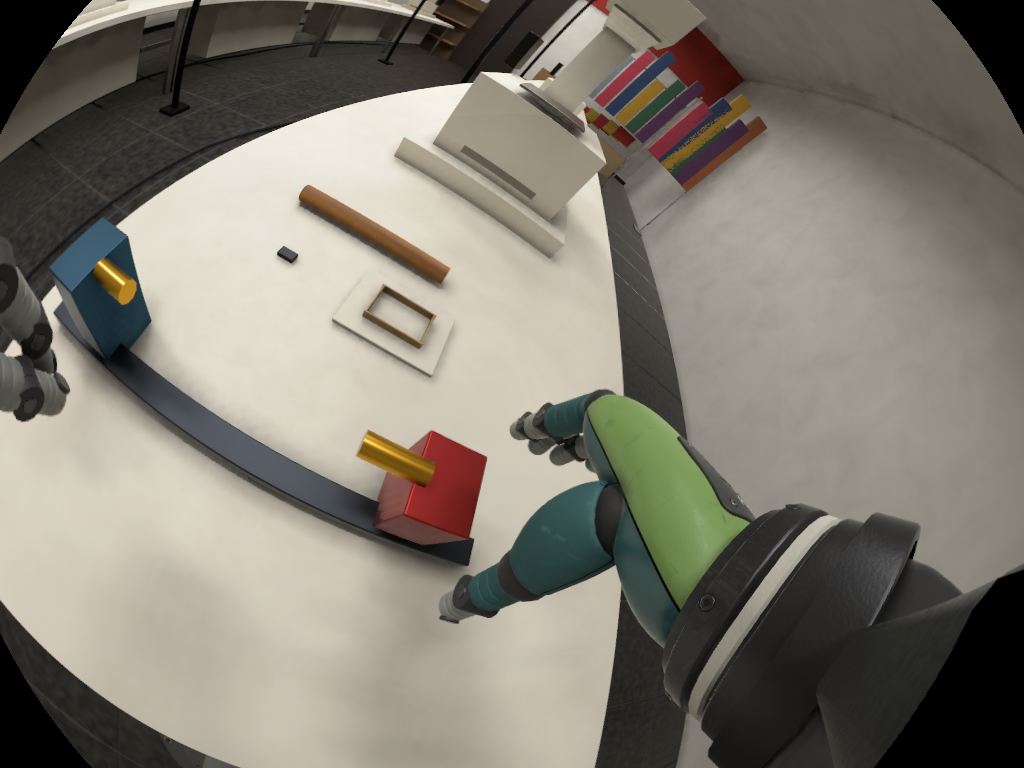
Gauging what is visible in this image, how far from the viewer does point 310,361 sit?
370 millimetres

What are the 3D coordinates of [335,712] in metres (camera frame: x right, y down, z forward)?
(-0.179, 0.333, 0.199)

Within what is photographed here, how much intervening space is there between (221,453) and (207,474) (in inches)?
1.43

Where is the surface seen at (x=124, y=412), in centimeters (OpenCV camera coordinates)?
(-41.3, 3.0, 19.4)

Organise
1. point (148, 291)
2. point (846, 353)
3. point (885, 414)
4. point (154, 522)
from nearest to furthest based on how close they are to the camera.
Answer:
point (154, 522), point (148, 291), point (885, 414), point (846, 353)

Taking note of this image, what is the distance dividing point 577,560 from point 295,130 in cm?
90.4

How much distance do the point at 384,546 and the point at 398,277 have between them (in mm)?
398

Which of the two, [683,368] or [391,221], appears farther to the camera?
[683,368]

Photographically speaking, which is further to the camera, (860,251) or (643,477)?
(860,251)

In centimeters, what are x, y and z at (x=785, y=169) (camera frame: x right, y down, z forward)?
(336.0, -263.5, 266.6)

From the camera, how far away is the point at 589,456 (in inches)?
4.68

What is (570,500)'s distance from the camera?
9.7 cm

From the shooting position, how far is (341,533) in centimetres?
30.8

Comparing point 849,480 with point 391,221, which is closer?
point 391,221

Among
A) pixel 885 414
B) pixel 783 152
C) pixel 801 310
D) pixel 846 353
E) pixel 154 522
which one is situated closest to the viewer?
pixel 154 522

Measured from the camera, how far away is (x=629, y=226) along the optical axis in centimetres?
487.3

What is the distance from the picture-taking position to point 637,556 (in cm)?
7.2

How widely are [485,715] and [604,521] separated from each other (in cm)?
41.5

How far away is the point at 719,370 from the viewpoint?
2.692 m

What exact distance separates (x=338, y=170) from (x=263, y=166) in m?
0.159

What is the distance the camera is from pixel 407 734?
0.726 feet

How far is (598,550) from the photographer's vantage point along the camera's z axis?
0.087 meters

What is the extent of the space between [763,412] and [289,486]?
2832 mm
